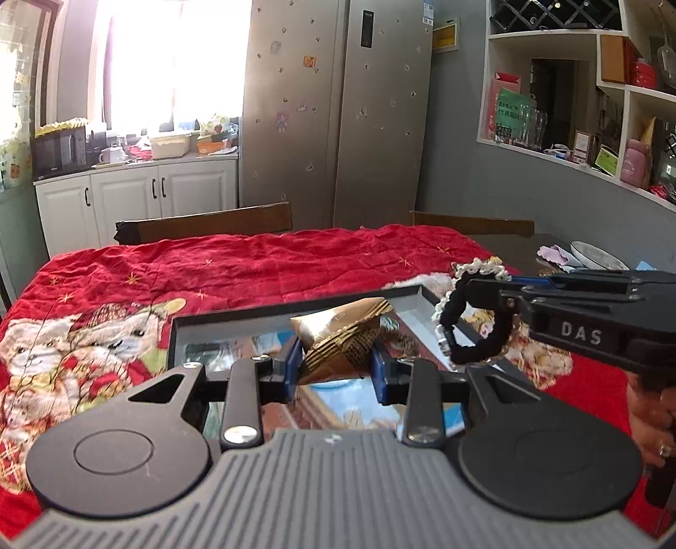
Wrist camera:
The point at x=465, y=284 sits twenty centimetres from the camera.
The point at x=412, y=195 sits one hundred sixty-two centimetres from the camera.
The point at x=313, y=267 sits fifty-two centimetres from the camera.
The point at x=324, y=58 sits one hundred nineteen centimetres from the camera.
